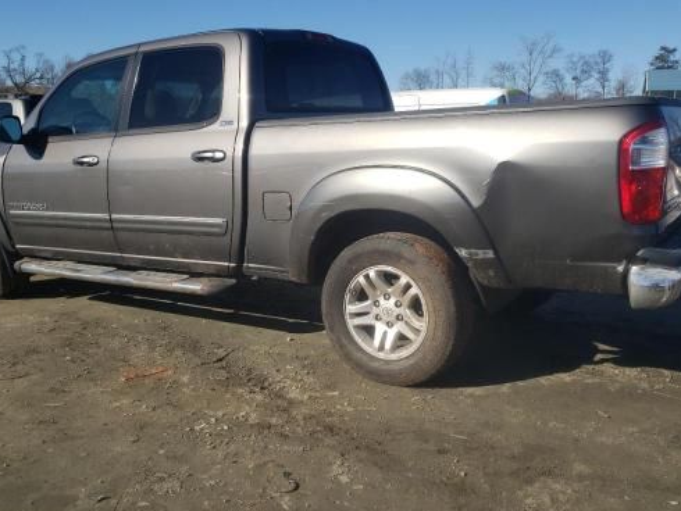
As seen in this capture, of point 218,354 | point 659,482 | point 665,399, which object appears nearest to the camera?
point 659,482

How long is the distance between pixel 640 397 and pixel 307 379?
179 centimetres

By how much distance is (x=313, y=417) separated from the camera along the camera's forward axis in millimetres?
3410

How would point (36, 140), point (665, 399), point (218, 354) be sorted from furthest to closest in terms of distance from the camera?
point (36, 140) → point (218, 354) → point (665, 399)

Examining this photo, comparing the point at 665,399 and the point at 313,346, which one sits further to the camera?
the point at 313,346

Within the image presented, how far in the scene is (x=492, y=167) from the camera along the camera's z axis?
3209 mm

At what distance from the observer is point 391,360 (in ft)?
12.3

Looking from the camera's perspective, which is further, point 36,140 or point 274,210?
point 36,140

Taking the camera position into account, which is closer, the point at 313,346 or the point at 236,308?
the point at 313,346

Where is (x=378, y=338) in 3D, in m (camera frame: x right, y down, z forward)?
(0.21, 0.46, 3.79)

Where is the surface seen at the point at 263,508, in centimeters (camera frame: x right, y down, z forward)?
(-29, 95, 258)

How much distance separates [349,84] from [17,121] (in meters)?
2.58

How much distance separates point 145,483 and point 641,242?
2355mm

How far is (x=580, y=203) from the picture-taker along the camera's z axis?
3070mm

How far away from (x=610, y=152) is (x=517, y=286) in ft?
2.62

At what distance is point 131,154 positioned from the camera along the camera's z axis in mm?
4614

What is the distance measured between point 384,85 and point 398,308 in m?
2.44

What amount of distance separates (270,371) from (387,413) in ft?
3.00

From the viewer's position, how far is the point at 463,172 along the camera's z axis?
130 inches

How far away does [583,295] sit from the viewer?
5753 millimetres

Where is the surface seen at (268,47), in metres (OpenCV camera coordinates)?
(-0.46, -1.33, 4.41)

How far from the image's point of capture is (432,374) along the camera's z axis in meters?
3.61

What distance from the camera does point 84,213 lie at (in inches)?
197
